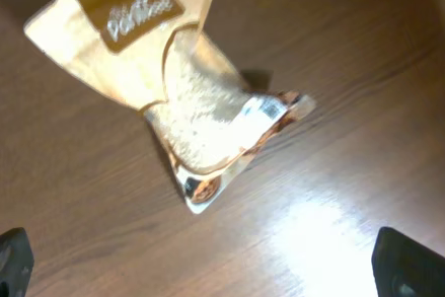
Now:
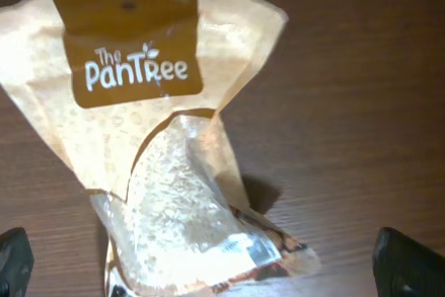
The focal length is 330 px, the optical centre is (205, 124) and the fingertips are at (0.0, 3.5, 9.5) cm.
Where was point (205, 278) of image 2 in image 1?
[242, 143]
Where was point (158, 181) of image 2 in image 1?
[184, 91]
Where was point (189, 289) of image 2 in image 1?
[235, 158]
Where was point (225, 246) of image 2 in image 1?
[245, 112]
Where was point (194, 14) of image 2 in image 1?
out of view
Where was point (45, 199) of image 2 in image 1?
[113, 143]
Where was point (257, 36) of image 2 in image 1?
out of view
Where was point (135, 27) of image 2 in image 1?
out of view
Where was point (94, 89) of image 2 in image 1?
[118, 38]
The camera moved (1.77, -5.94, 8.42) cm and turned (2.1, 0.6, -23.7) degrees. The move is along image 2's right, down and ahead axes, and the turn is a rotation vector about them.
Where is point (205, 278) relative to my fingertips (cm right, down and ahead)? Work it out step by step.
In image 1: (242, 143)
Lens distortion: small
Corrected for the turn = (242, 143) rotated by (-2.1, -0.6, 23.7) degrees = (225, 167)
Disparity in y = 167 - 278 = -111 px
Pixels from centre = 167 - 124 = 43 px
Depth = (focal length * move down - pixels from centre * move ahead) / disparity = (330 * (-5.94) - 43 * 8.42) / (-111) = (-1960.2 - 362.06) / (-111) = -2322.26 / (-111) = 20.9 cm
Right of the camera = (x - centre x) * depth / focal length = (205 - 205) * 20.9 / 330 = 0.0 cm
Down from the camera = (y - centre y) * depth / focal length = (278 - 124) * 20.9 / 330 = 9.8 cm
From the fingertips = (right, down, depth) - fingertips = (0.0, 9.8, 20.9) - (0.0, 3.5, 9.5) = (0.0, 6.3, 11.4) cm
Between the fingers? no
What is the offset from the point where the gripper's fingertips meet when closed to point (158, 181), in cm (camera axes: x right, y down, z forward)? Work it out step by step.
In image 1: (184, 91)
Lens distortion: small
Corrected for the turn = (184, 91) rotated by (-2.1, -0.6, 23.7) degrees = (193, 96)
Disparity in y = 96 - 181 = -85 px
Pixels from centre = 96 - 124 = -28 px
Depth = (focal length * move down - pixels from centre * move ahead) / disparity = (330 * (-5.94) - (-28) * 8.42) / (-85) = (-1960.2 - (-235.76)) / (-85) = -1724.44 / (-85) = 20.3 cm
Right of the camera = (x - centre x) * depth / focal length = (158 - 205) * 20.3 / 330 = -2.9 cm
Down from the camera = (y - centre y) * depth / focal length = (181 - 124) * 20.3 / 330 = 3.5 cm
From the fingertips = (right, down, depth) - fingertips = (-2.9, 3.5, 20.3) - (0.0, 3.5, 9.5) = (-2.9, 0.0, 10.8) cm
Between the fingers? no
